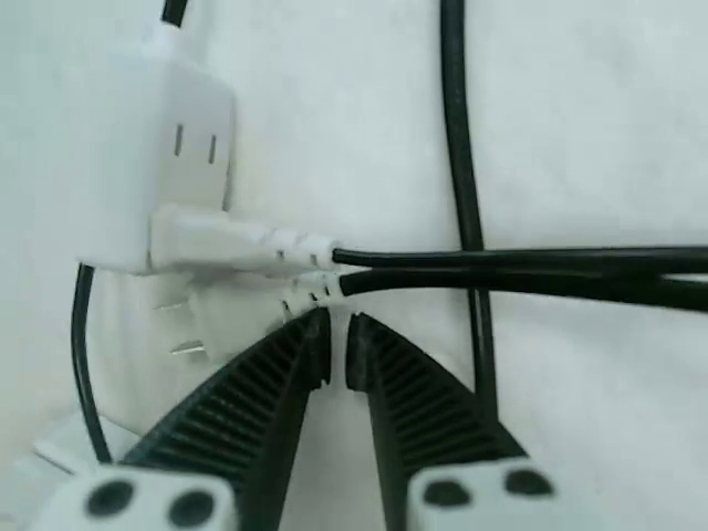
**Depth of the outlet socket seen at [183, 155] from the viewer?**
about 114 millimetres

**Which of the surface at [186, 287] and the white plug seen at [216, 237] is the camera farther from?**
the surface at [186, 287]

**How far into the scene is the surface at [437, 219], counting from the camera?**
about 114 millimetres

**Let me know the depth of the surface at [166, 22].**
about 125 millimetres

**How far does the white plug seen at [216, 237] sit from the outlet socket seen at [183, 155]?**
about 20 millimetres

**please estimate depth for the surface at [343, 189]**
about 120 millimetres

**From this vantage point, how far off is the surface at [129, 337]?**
about 151 millimetres

